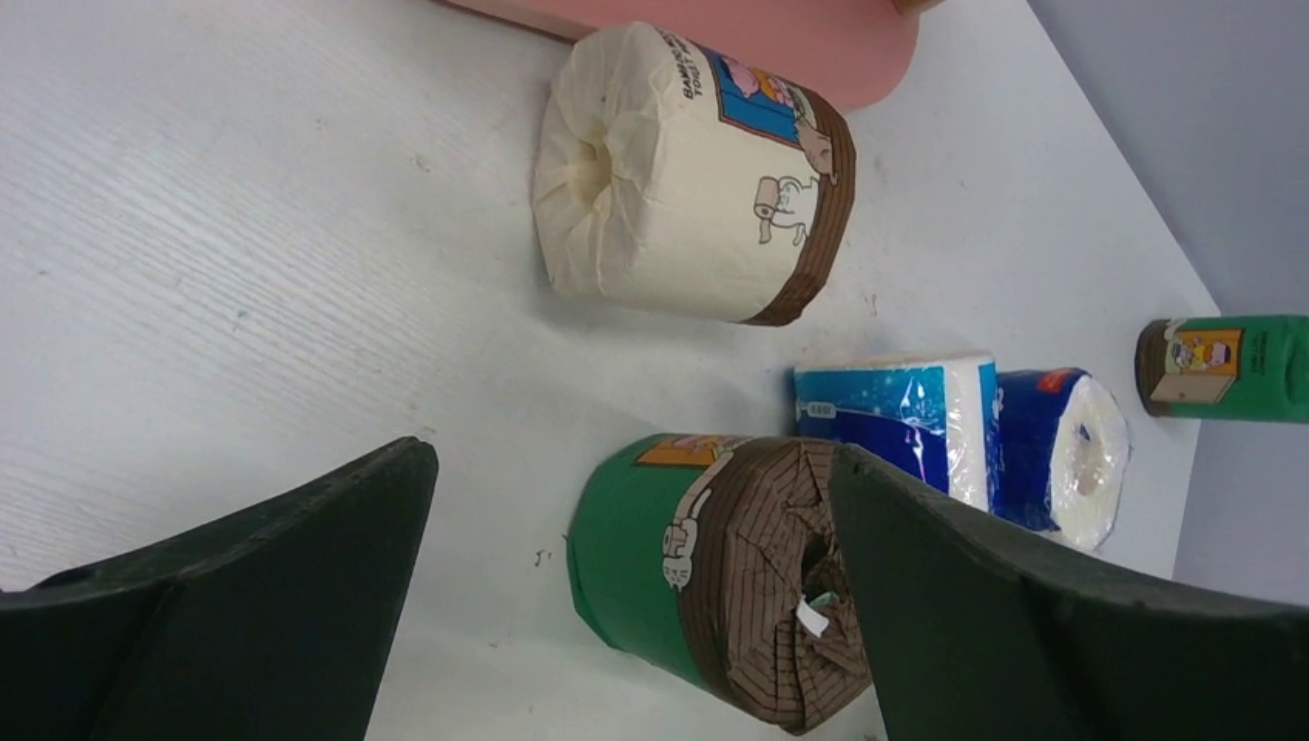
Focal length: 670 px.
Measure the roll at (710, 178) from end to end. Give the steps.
Actual span ≈ 14.4 cm
Edges: (541, 147), (851, 204)
Apparent span = √((851 − 541)² + (204 − 147)²) = 315 px
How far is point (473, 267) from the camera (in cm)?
30.9
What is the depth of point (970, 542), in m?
0.09
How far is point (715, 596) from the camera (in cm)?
24.1
